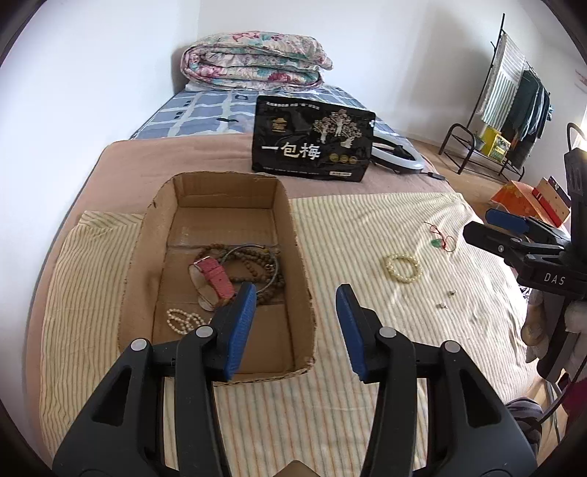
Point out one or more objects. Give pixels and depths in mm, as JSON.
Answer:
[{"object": "bed", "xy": [367, 228], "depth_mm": 366}, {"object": "box", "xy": [219, 206], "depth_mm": 334}]

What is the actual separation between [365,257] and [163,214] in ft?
0.965

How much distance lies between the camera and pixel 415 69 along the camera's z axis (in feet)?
4.275

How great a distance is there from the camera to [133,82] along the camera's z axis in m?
0.453

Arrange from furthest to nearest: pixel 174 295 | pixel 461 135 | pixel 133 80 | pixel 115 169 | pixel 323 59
1. pixel 461 135
2. pixel 323 59
3. pixel 133 80
4. pixel 115 169
5. pixel 174 295

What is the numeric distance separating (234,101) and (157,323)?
0.847m

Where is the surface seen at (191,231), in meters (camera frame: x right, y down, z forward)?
(-0.144, 0.000, 0.293)

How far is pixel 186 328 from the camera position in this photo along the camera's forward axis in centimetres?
20.6

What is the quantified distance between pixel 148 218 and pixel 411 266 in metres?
0.379

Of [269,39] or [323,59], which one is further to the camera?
[323,59]

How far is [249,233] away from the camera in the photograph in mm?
310

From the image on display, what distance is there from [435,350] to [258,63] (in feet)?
3.854

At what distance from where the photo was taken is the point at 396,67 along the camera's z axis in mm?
1295

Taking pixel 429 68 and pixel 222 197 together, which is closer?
pixel 222 197

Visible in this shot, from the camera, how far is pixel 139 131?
0.542 meters

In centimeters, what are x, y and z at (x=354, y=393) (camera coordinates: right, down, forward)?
(6.5, 17.5, 19.2)

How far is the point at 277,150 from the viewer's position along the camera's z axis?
0.400 metres

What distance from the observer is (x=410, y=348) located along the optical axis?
6.4cm
